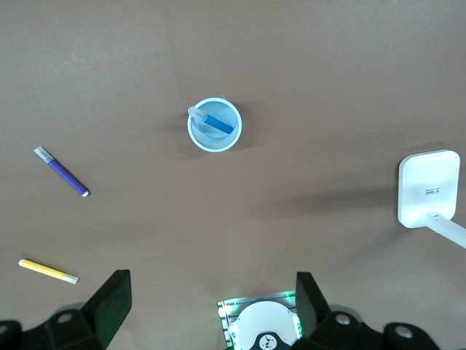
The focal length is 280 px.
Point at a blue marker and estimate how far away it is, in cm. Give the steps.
Location: (41, 152)
Endpoints: (37, 148), (87, 195)
Size in pixels = sqrt((87 - 37)**2 + (195 - 148)**2) = 69 px
Real size ~ 13.5 cm
Distance = focal length * real size / size in pixels = 280 * 13.5 / 69 = 54.8 cm
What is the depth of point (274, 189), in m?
0.61
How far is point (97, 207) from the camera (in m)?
0.61
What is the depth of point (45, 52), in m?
0.52
